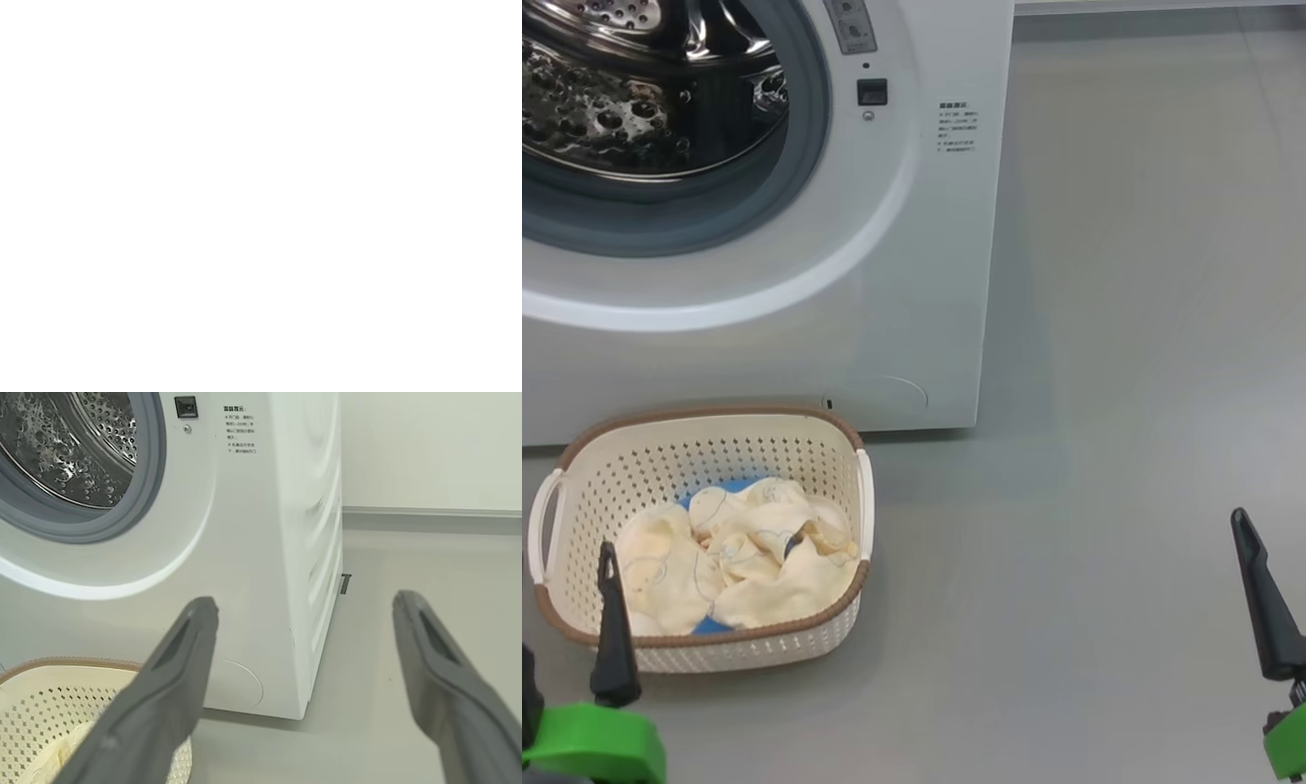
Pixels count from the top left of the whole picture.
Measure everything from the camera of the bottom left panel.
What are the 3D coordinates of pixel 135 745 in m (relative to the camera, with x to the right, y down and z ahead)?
(-0.020, 0.025, 0.076)

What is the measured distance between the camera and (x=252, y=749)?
676 millimetres

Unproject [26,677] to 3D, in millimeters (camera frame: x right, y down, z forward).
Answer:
(-326, 124, 673)

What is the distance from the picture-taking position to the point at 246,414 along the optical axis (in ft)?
1.38

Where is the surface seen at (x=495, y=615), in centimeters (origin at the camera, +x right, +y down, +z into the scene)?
(46.3, 5.6, 84.8)

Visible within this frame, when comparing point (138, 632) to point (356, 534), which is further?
point (356, 534)

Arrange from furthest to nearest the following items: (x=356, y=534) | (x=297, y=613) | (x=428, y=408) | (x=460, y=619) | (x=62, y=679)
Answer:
(x=356, y=534) → (x=428, y=408) → (x=460, y=619) → (x=62, y=679) → (x=297, y=613)

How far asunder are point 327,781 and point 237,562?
32.4cm

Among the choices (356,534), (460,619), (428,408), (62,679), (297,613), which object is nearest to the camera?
(297,613)

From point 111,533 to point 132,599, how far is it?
92 millimetres

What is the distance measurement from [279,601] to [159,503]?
184mm

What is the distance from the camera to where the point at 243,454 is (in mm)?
446

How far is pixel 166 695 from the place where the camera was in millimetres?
85

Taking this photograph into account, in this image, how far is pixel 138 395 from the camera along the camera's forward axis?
45.7 centimetres

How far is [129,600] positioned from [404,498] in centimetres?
75.8

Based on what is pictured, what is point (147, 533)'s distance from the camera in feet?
1.87

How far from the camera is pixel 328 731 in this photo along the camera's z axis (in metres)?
0.68

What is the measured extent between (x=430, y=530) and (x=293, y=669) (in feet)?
2.39

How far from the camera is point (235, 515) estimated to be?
490 mm

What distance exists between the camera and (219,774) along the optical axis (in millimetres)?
650

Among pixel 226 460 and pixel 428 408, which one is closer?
pixel 226 460

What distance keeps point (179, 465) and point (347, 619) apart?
1.685ft
